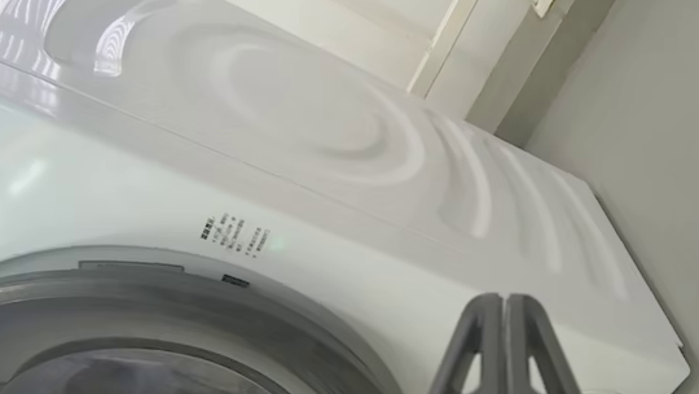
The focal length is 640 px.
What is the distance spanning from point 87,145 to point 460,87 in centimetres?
92.8

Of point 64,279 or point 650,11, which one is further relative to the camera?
point 650,11

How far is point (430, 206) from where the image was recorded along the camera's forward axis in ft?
1.928

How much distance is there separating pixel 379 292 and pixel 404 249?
0.131 feet

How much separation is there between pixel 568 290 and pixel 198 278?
32.1 cm

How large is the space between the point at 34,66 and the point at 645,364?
1.838 feet

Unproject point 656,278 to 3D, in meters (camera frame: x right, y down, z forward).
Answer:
(0.367, 0.098, 0.705)

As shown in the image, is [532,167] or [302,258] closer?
[302,258]

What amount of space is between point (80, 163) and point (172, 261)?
0.091 meters

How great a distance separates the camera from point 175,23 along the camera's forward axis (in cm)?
67.0

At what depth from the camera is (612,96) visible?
99.1cm

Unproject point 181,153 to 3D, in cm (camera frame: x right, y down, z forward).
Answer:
(-11.9, -3.2, 49.8)

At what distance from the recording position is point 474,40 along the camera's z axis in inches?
49.01

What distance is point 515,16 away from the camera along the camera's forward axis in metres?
1.219

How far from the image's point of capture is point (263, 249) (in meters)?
0.505

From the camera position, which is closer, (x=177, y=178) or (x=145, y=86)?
(x=177, y=178)

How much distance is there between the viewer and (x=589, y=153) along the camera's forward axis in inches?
39.00

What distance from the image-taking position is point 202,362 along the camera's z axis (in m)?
0.556

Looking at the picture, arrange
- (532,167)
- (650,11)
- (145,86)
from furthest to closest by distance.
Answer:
(650,11) > (532,167) > (145,86)

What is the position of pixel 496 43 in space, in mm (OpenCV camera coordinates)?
(293, -309, 1245)

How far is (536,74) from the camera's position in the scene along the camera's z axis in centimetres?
117.1

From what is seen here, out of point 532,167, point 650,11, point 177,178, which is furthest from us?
point 650,11

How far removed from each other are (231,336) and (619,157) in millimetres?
654
